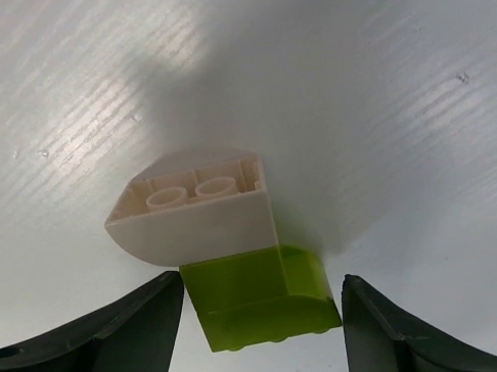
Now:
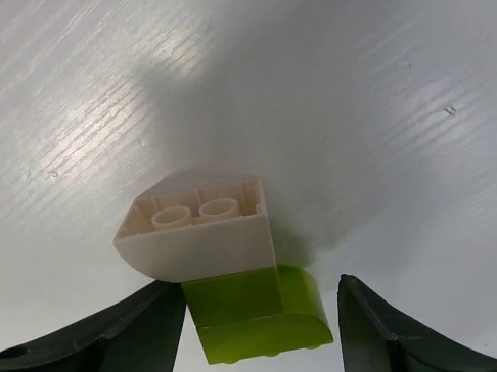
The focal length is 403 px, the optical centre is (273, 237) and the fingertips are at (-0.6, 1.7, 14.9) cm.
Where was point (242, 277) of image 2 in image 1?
[243, 258]
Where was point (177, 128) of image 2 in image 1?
[172, 102]
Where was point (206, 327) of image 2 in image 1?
[208, 313]
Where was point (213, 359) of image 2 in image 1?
[216, 346]
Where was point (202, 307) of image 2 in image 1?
[202, 291]
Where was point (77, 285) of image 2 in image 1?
[72, 274]
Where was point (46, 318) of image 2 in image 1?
[42, 310]
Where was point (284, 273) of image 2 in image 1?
[287, 254]
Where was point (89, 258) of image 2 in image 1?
[84, 244]
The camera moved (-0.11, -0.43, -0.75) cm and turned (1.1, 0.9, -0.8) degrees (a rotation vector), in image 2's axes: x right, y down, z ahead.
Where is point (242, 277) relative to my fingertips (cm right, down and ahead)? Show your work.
Same point in image 1: (243, 258)
Lens distortion: small
Corrected for the turn = (243, 258) rotated by (-1.1, -0.9, 0.8) degrees = (236, 265)
Parallax in y = 265 − 277 = -12 px
Pixels from centre = 265 − 237 = 28 px
Depth = (focal length × move down − pixels from centre × move ahead) ÷ parallax = (403 × (-0.43) − 28 × (-0.75)) ÷ (-12) = (-173.29 − (-21)) ÷ (-12) = -152.29 ÷ (-12) = 12.7 cm
Right of the camera = (x − centre x) × depth ÷ focal length = (242 − 273) × 12.7 ÷ 403 = -1.0 cm
Down from the camera = (y − centre y) × depth ÷ focal length = (277 − 237) × 12.7 ÷ 403 = 1.3 cm
From the fingertips = (right, down, depth) − fingertips = (-1.0, 1.3, 12.7) − (-0.6, 1.7, 14.9) = (-0.4, -0.4, -2.2) cm
Between the fingers? no
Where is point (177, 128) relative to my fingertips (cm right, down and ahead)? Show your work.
Same point in image 1: (172, 102)
Lens distortion: small
Corrected for the turn = (172, 102) rotated by (-1.1, -0.9, 0.8) degrees = (168, 109)
Parallax in y = 109 − 128 = -19 px
Pixels from centre = 109 − 237 = -128 px
Depth = (focal length × move down − pixels from centre × move ahead) ÷ parallax = (403 × (-0.43) − (-128) × (-0.75)) ÷ (-19) = (-173.29 − 96) ÷ (-19) = -269.29 ÷ (-19) = 14.2 cm
Right of the camera = (x − centre x) × depth ÷ focal length = (177 − 273) × 14.2 ÷ 403 = -3.4 cm
Down from the camera = (y − centre y) × depth ÷ focal length = (128 − 237) × 14.2 ÷ 403 = -3.8 cm
From the fingertips = (right, down, depth) − fingertips = (-3.4, -3.8, 14.2) − (-0.6, 1.7, 14.9) = (-2.8, -5.5, -0.7) cm
Between the fingers? no
